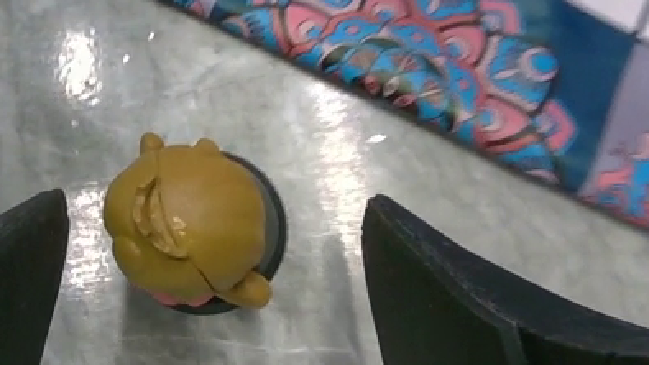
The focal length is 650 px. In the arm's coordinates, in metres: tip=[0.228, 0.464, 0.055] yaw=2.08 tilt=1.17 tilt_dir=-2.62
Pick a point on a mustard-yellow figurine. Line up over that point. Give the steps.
Mustard-yellow figurine: pixel (193, 214)
Where the gripper would land: (209, 208)
Gap right in the image: about -0.002 m
Gap up in the image: about -0.004 m
Image right, in the arm's axes = (cos(yaw), sin(yaw)) = (cos(2.08), sin(2.08)) = (-0.487, 0.873)
Image up, in the arm's axes = (-sin(yaw), cos(yaw)) = (-0.873, -0.487)
Move = gap right * image right + gap up * image up = -0.002 * (-0.487, 0.873) + (-0.004) * (-0.873, -0.487) = (0.004, 0.000) m
Target = tip + move = (0.228, 0.464) + (0.004, 0.000) = (0.232, 0.464) m
Length of the move = sqrt(0.004^2 + 0.000^2) = 0.004 m
Lined up before moving (within 0.02 m)? 0.004 < 0.02, so yes
